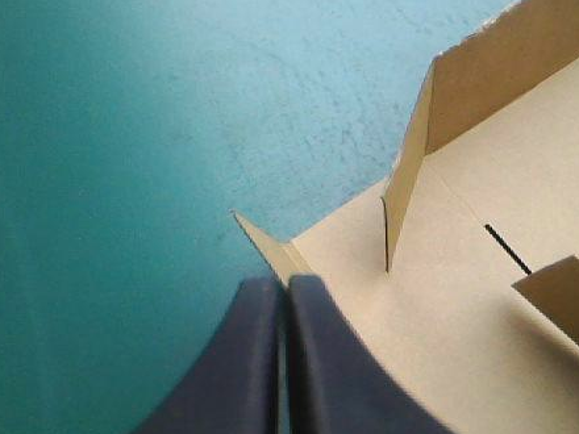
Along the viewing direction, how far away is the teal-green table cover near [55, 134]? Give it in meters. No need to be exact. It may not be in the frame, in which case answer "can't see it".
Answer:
0.44 m.
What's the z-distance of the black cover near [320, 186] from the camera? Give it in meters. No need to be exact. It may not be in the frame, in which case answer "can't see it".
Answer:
can't see it
